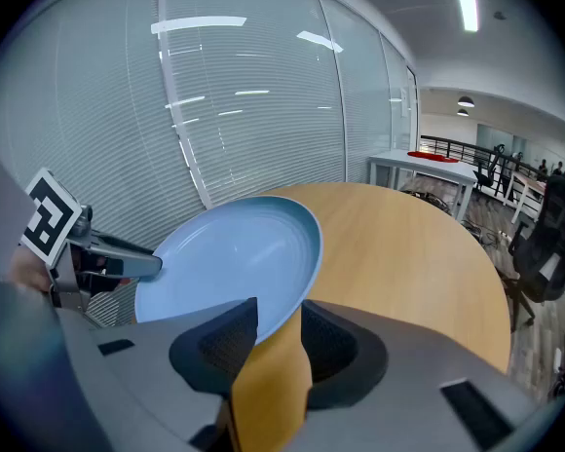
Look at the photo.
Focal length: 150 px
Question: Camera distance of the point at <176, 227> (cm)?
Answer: 62.8

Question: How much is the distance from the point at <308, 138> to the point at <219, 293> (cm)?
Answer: 99.4

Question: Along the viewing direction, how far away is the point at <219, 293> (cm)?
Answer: 15.6

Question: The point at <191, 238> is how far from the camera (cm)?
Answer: 21.4

